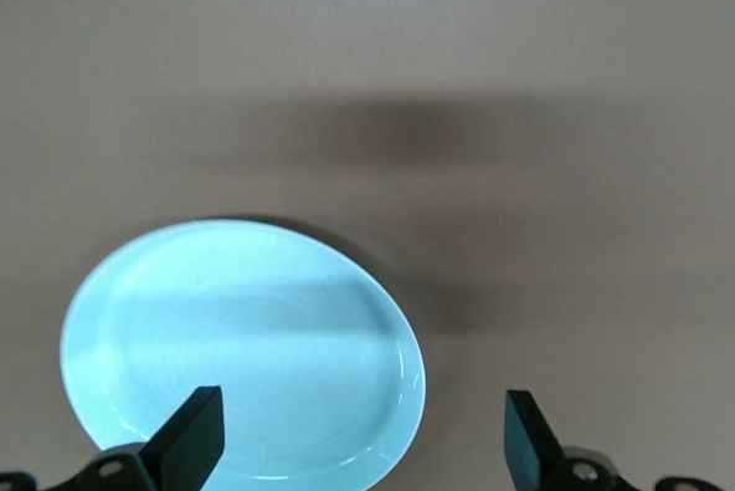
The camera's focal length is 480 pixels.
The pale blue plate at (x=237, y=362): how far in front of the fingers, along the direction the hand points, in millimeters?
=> 99 mm
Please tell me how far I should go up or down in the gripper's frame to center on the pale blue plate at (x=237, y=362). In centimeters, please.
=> Down by 2.7 cm
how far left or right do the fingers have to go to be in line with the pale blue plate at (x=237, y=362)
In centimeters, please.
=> Left by 7.8 cm
